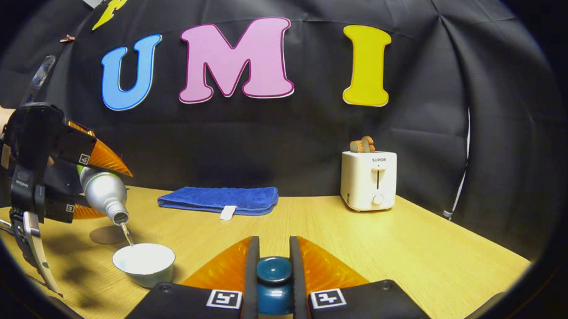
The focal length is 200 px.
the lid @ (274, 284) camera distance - 87 millimeters
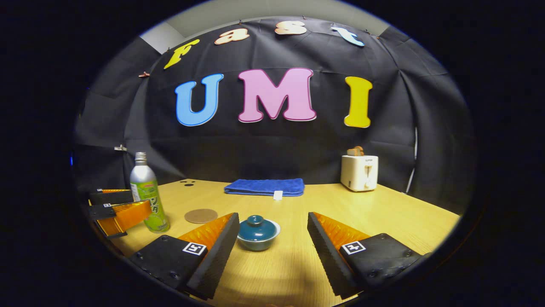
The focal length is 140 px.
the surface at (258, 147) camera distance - 707 millimeters
